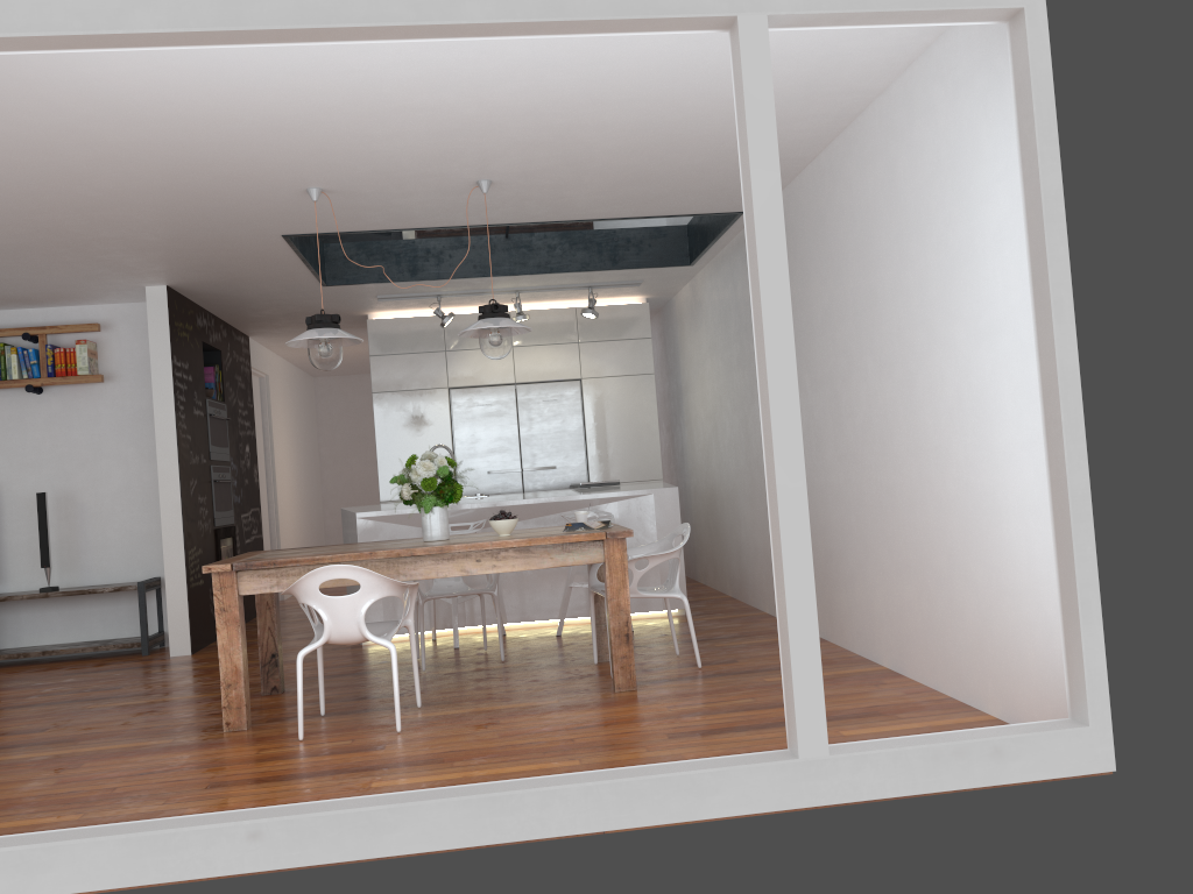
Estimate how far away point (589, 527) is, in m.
5.061
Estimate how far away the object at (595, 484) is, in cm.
756.5
